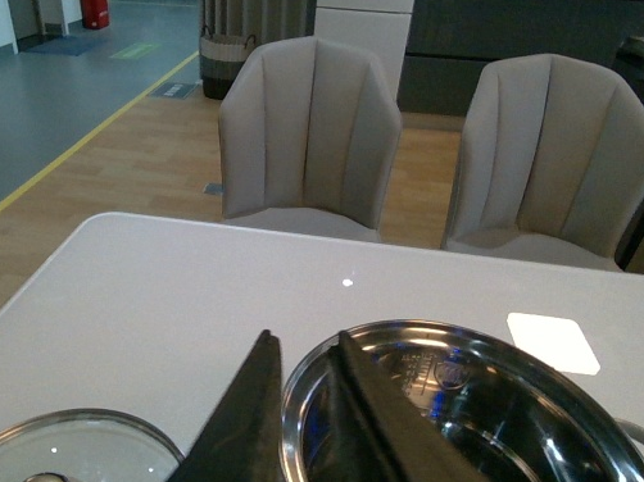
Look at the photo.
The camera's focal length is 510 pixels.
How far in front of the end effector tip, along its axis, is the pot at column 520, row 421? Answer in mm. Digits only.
187
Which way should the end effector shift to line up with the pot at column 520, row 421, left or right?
right
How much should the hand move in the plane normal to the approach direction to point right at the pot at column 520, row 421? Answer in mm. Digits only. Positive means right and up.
[193, -243]
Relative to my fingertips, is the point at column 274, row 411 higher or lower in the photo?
lower
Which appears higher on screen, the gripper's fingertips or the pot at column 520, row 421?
the gripper's fingertips
